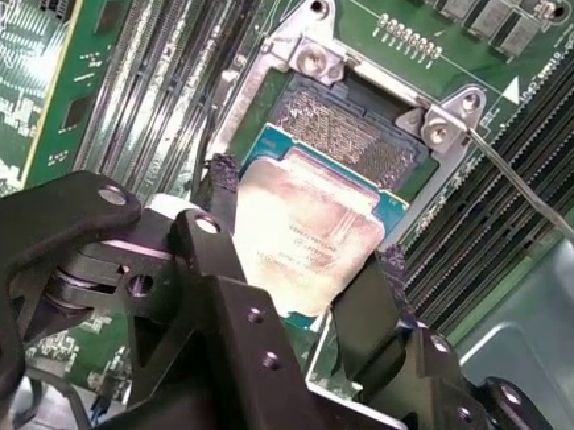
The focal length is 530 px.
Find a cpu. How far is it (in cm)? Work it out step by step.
Location: (313, 251)
Endpoints: (238, 194), (361, 268)
Size in pixels = sqrt((361 - 238)^2 + (268 - 194)^2) = 144 px
True size ≈ 4.1 cm
Distance = focal length * true size / size in pixels = 530 * 4.1 / 144 = 15.1 cm
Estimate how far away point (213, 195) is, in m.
0.128
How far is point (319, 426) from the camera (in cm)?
7.2
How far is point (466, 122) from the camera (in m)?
0.167
